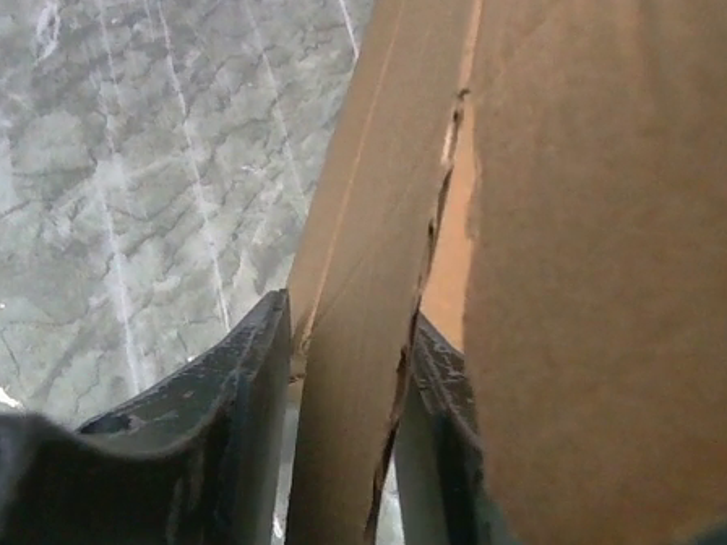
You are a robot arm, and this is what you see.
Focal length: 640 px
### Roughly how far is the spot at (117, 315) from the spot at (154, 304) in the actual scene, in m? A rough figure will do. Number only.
0.01

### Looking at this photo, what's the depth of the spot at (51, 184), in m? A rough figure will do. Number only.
0.17

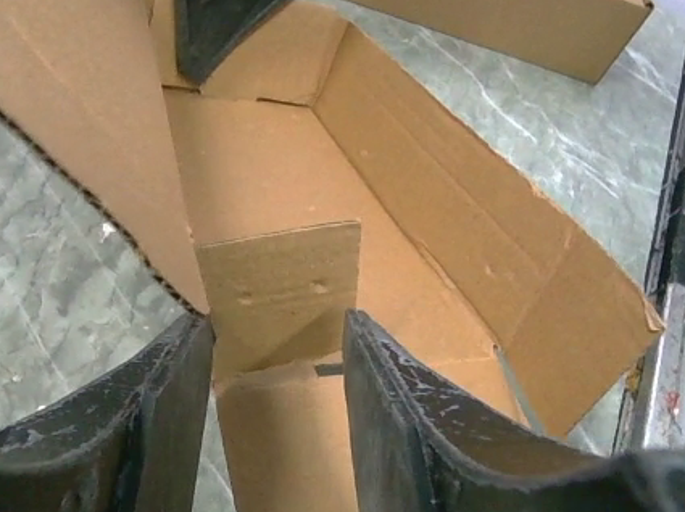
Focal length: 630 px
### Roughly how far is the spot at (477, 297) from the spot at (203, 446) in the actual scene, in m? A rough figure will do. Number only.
0.11

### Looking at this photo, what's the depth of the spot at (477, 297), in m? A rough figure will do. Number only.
0.22

